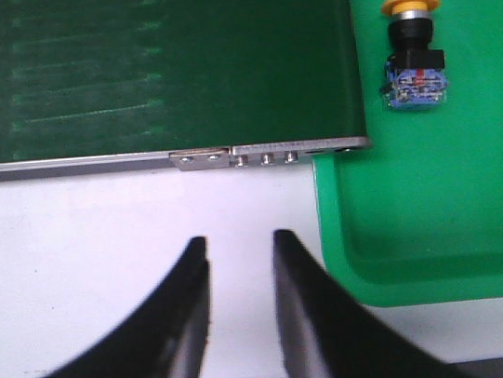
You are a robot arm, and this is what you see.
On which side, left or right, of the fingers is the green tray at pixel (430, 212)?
right
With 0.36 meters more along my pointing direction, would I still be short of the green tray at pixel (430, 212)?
no
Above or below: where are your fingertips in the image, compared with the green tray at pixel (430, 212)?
below
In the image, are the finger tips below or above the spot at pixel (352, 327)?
above
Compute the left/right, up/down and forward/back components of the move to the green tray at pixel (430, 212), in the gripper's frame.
0.126 meters to the right; 0.083 meters down; 0.180 meters forward
